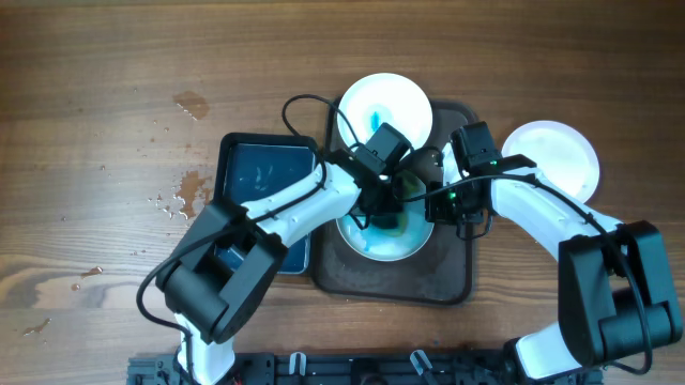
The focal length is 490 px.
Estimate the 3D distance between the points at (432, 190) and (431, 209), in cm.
3.2
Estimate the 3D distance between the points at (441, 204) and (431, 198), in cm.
2.0
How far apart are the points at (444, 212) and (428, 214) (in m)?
0.027
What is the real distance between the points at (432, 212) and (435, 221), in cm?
2.2
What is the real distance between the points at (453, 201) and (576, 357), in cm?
34.5
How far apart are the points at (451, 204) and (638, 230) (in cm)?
35.2
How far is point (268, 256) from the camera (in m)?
0.459
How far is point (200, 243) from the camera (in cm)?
47.6
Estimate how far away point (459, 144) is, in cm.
75.2
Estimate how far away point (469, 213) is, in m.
0.782
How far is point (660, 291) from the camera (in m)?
0.455
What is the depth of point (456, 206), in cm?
78.8
